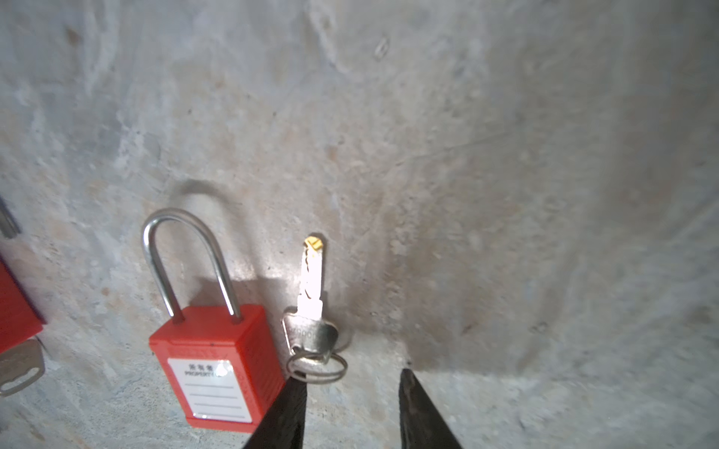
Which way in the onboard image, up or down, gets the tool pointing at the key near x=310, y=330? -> up
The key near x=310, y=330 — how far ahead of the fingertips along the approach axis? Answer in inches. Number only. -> 0.6
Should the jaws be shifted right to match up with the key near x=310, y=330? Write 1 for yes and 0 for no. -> 0
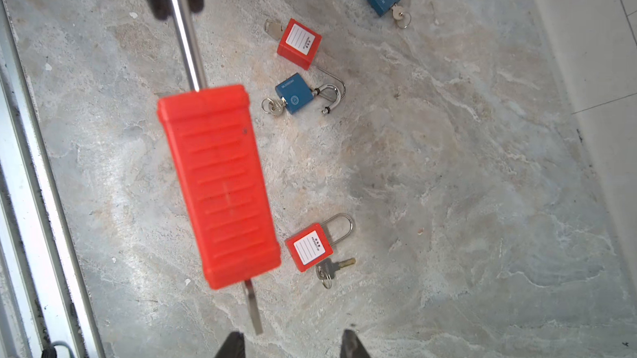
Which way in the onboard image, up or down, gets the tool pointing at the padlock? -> up
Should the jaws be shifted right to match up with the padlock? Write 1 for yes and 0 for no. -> 0
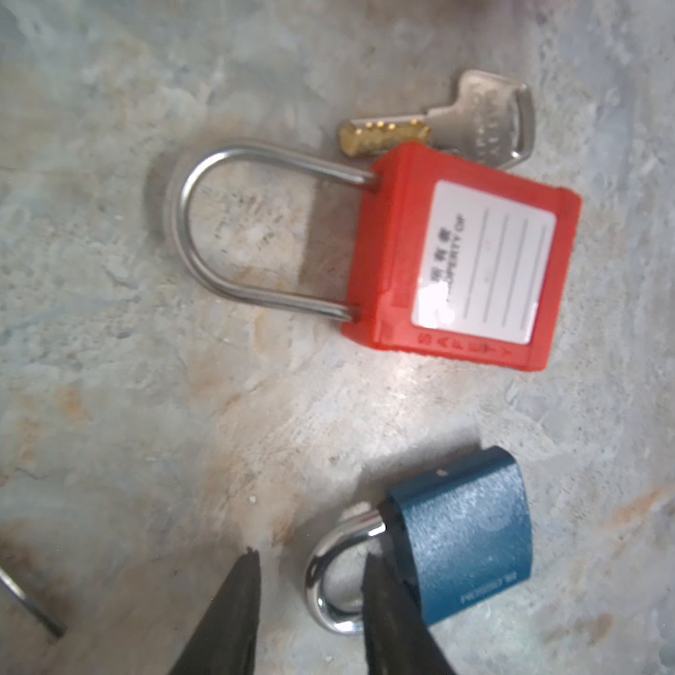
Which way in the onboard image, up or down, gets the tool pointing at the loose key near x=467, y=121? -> up
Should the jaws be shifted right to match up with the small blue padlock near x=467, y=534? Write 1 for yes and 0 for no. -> 1
